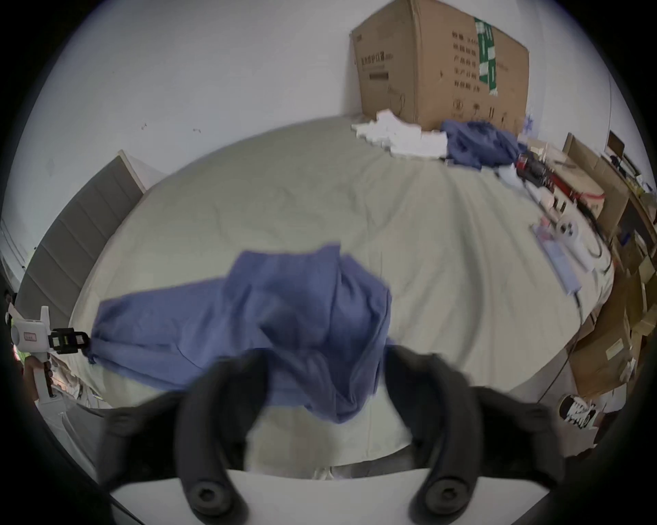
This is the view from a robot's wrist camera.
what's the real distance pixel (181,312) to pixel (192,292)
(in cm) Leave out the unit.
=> 4
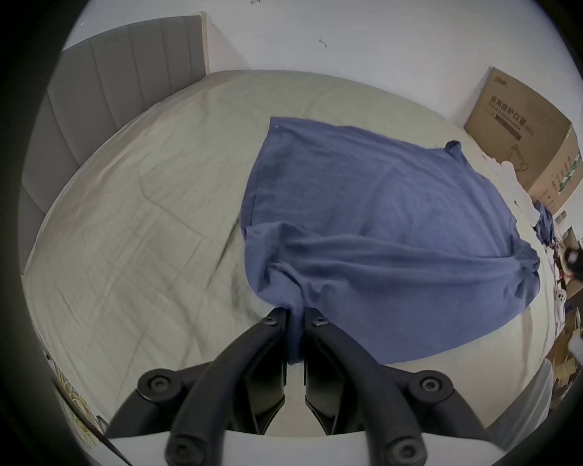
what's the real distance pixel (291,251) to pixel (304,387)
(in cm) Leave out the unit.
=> 12
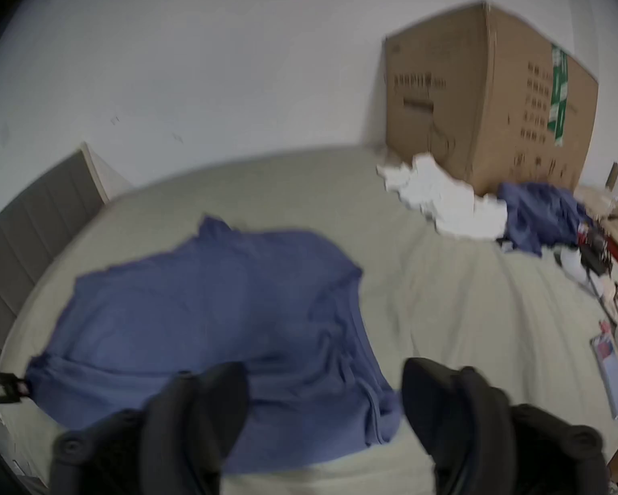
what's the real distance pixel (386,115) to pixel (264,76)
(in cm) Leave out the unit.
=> 53
